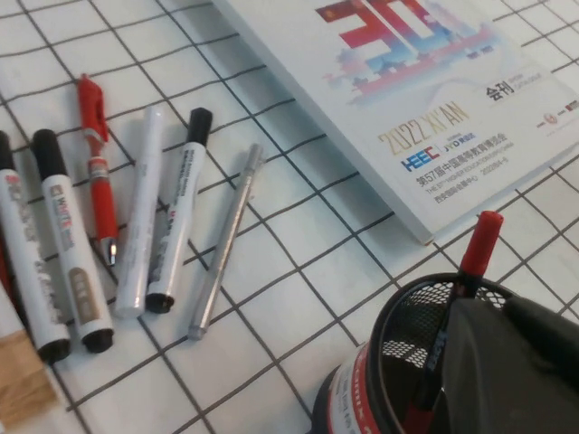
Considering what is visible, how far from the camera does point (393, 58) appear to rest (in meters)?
0.421

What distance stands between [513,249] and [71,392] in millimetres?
293

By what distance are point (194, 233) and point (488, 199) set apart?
0.194 meters

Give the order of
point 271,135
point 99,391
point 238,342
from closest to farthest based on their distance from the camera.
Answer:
point 99,391 → point 238,342 → point 271,135

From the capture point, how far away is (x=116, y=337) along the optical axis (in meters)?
0.288

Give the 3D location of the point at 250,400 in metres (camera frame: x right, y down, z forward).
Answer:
(-0.017, 0.092, 0.284)

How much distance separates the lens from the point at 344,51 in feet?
1.355

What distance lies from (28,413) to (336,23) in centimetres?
33.9

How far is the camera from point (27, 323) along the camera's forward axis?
0.278 m

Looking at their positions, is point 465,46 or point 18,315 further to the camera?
point 465,46

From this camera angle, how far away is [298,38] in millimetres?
410

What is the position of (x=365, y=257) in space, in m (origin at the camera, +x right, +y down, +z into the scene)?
(0.052, 0.021, 0.349)

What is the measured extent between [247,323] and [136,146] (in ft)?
0.460

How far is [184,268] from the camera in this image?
0.318 meters

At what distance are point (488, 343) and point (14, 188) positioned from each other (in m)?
0.285

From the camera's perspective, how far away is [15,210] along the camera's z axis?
0.299 metres

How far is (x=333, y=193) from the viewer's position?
0.372 metres

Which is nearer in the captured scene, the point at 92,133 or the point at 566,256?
the point at 92,133

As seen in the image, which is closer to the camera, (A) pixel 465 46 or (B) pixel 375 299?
(B) pixel 375 299

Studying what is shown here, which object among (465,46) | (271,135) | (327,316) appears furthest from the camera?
(465,46)

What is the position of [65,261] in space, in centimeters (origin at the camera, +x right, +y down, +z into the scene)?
(-11.4, 2.0, 28.9)

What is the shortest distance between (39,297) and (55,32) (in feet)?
0.714

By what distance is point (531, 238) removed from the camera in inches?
15.43
